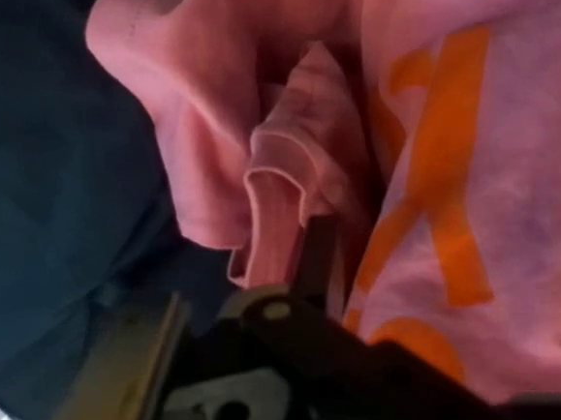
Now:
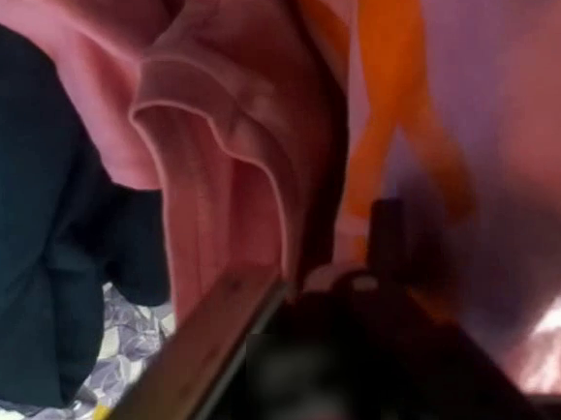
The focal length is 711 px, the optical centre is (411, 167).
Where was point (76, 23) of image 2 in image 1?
[192, 97]
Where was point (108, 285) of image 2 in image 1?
hidden
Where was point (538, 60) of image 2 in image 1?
out of view
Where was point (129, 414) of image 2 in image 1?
on the gripper
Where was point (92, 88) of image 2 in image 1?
[187, 153]
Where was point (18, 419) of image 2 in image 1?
out of view
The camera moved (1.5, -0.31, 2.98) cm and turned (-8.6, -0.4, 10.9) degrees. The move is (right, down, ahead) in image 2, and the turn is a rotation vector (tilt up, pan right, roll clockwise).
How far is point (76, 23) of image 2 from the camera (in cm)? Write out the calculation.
In image 1: (192, 97)
Lens distortion: small
With the camera's turn undone = (192, 97) rotated by (8.6, 0.4, -10.9) degrees = (173, 31)
Disparity in x = 173 - 76 = 97 px
Pixels from centre = 173 - 411 = -238 px
Depth = (focal length × move right - pixels from centre × move ahead) / disparity = (711 × 1.5 - (-238) × 2.98) / 97 = (1066.5 - (-709.24)) / 97 = 1775.74 / 97 = 18.3 cm
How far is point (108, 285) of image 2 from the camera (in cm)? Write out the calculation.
In image 1: hidden, so can't triangulate
Depth ≈ 28.3 cm
